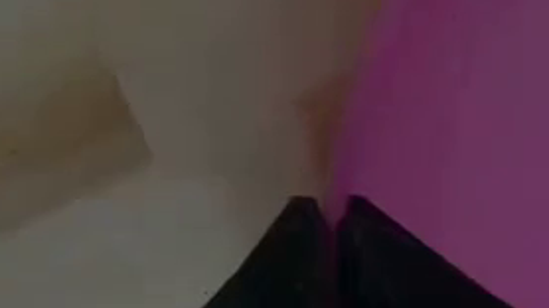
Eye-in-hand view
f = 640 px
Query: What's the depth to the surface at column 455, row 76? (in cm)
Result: From the viewpoint of this photo, the surface at column 455, row 76 is 12.3 cm away.
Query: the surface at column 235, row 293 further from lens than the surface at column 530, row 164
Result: no
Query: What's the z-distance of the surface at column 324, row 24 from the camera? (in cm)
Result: The surface at column 324, row 24 has a depth from the camera of 11.8 cm.
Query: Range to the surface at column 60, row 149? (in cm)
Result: The depth at the surface at column 60, row 149 is 11.0 cm.
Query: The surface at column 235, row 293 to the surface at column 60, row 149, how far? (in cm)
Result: The distance of the surface at column 235, row 293 from the surface at column 60, row 149 is about 5.3 cm.
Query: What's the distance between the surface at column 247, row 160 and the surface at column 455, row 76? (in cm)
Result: distance from the surface at column 247, row 160 to the surface at column 455, row 76 is roughly 4.3 cm
